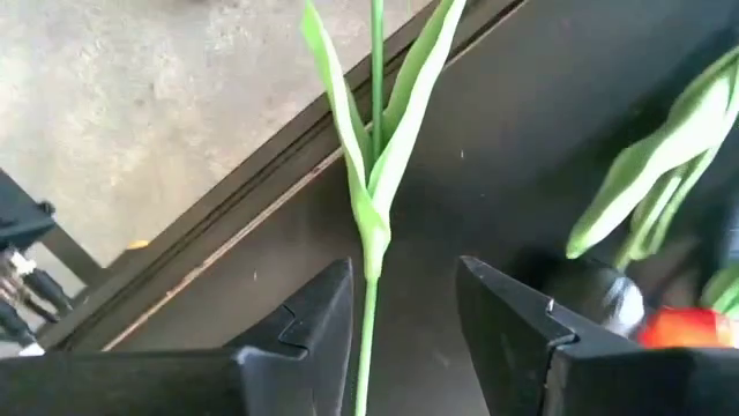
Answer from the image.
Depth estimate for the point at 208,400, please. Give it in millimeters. 36
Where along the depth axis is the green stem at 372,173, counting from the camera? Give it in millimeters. 133
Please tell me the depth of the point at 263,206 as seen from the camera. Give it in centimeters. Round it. 15
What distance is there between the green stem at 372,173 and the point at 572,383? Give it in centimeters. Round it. 9
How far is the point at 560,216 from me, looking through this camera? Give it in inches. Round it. 6
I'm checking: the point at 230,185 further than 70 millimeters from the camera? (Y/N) Y
